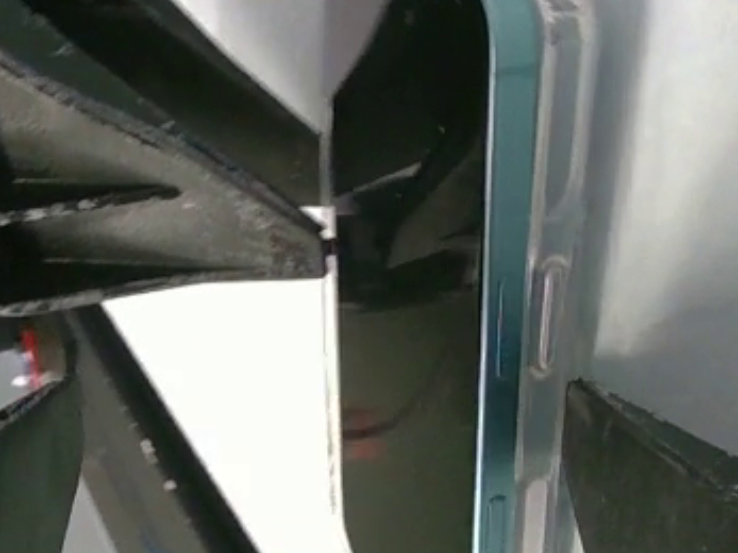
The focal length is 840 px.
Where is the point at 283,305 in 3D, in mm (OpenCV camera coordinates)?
(-26, 9, 248)

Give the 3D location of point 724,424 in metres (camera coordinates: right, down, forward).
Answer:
(0.055, 0.023, 0.131)

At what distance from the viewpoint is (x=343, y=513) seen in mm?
215

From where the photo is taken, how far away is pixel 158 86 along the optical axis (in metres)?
0.191

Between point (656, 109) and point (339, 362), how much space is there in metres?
0.097

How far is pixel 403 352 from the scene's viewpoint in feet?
0.549

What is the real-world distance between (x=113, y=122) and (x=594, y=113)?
90 mm

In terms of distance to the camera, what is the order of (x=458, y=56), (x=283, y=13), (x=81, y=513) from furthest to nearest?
(x=81, y=513), (x=283, y=13), (x=458, y=56)

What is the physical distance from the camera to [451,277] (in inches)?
5.67

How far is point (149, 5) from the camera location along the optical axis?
18.5cm

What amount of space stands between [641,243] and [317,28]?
105 millimetres

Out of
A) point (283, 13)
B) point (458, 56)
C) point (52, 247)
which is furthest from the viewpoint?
point (283, 13)

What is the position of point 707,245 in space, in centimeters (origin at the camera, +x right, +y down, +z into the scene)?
(5.1, -0.5, 12.8)

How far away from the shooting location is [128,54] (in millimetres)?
187

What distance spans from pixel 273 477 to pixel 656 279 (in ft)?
0.584

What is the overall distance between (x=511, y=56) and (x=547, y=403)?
5.9cm

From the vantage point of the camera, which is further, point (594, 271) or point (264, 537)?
point (264, 537)

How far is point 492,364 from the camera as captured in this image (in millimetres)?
140

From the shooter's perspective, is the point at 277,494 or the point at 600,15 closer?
the point at 600,15

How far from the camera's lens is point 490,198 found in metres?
0.132

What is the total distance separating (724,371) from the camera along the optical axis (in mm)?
129

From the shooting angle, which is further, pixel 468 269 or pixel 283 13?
pixel 283 13

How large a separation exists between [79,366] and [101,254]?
313 millimetres
